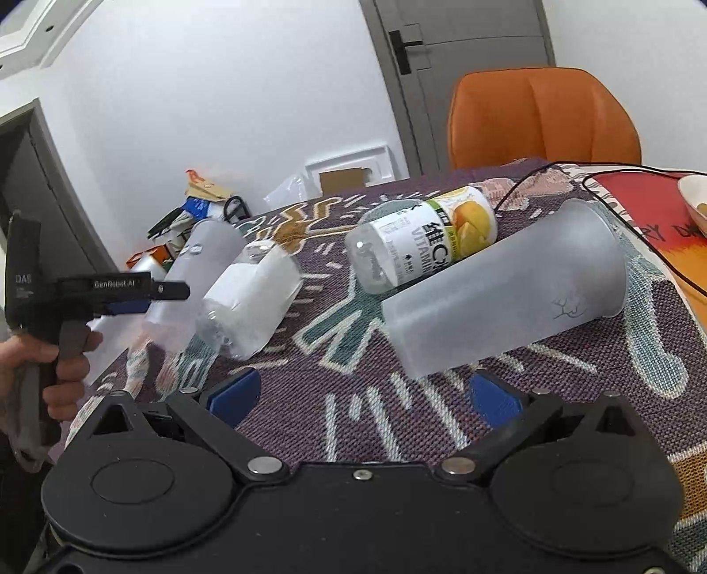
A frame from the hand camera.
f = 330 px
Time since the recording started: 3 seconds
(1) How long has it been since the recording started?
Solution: It has been 3 seconds since the recording started.
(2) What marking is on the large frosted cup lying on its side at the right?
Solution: It has a small dark design of thin branching lines near its rim.
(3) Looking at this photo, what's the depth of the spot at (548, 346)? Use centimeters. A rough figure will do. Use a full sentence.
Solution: The spot at (548, 346) is at a depth of 20 cm.
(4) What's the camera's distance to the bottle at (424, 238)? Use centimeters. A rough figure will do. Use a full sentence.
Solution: From the lens, the bottle at (424, 238) is about 26 cm away.
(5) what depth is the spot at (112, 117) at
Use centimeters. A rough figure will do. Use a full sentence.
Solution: The spot at (112, 117) is at a depth of 152 cm.
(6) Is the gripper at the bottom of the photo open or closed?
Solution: It is open.
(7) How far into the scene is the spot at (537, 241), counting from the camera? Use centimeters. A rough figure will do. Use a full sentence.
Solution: The scene depth at the spot at (537, 241) is 18 cm.
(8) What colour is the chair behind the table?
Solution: Orange-brown.
